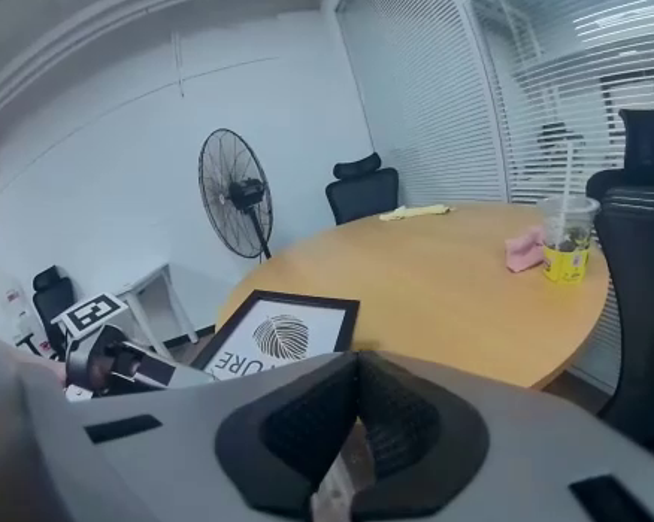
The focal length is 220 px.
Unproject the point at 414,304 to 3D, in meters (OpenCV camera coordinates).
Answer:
(0.140, 0.074, 0.349)

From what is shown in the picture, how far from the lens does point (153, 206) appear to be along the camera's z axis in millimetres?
1613

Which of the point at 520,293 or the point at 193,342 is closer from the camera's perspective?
the point at 520,293

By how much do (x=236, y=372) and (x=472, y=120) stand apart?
1.093 meters

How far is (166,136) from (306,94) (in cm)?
118.8

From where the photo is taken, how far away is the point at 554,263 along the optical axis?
9.45 inches

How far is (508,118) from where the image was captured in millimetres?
577

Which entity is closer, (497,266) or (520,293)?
(520,293)

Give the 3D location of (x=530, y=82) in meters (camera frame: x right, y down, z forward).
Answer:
(0.666, -0.594, 0.430)

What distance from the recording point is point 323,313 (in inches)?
11.25

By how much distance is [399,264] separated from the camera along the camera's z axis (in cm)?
49.9

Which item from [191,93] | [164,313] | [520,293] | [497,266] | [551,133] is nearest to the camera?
[520,293]

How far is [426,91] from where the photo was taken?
87.3 cm

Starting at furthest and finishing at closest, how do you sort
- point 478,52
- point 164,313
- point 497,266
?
point 164,313
point 478,52
point 497,266

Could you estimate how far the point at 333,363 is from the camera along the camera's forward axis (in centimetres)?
9.8

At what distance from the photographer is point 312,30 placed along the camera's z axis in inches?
56.27

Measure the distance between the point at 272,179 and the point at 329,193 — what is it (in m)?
0.489

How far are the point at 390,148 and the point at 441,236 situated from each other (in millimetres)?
1091

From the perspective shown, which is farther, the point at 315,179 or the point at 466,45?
the point at 315,179

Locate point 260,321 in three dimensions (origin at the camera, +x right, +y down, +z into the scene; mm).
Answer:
(-82, 75, 277)

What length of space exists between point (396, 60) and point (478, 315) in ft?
4.597

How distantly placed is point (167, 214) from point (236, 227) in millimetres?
780

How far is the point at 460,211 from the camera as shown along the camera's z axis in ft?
2.432
